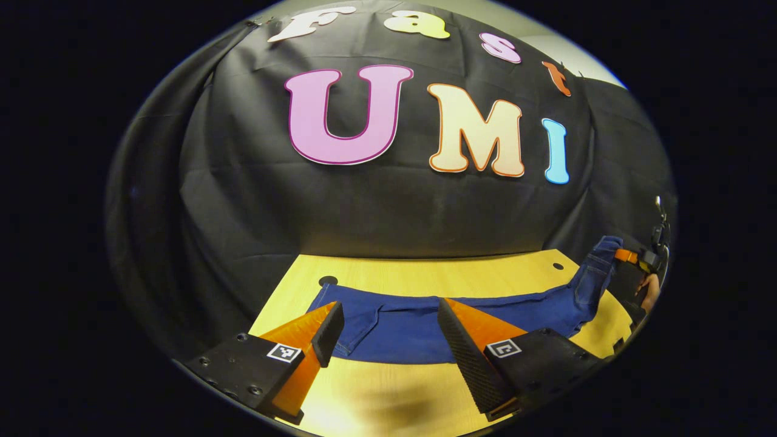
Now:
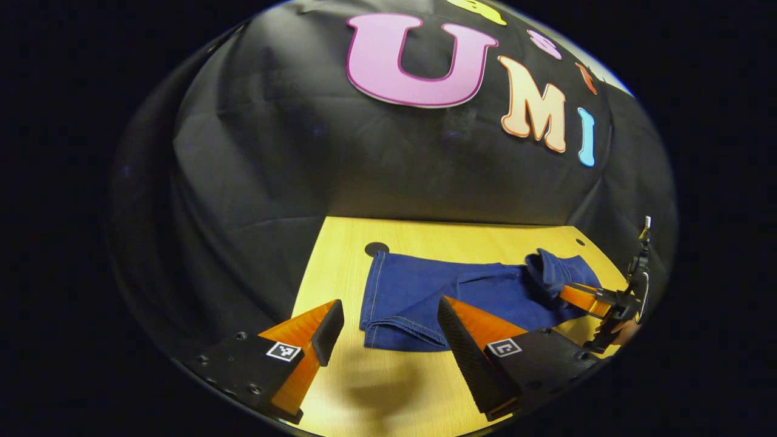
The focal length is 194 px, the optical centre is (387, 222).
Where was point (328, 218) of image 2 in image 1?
[299, 256]
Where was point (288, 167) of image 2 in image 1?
[263, 217]
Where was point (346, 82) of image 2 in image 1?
[292, 149]
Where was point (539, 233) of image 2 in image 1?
[503, 263]
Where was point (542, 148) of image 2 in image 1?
[489, 177]
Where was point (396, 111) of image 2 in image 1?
[330, 169]
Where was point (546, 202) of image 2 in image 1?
[510, 229]
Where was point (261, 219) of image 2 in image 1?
[250, 254]
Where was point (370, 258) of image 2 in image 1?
[319, 289]
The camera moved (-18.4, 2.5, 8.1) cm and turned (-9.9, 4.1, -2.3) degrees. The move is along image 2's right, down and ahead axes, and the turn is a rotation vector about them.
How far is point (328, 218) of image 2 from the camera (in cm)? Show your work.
Same point in image 1: (299, 256)
Lens distortion: too large to triangulate
Depth by eye ~ 50.0 cm
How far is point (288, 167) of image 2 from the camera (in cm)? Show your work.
Same point in image 1: (263, 217)
Lens distortion: too large to triangulate
Depth by eye ~ 39.2 cm
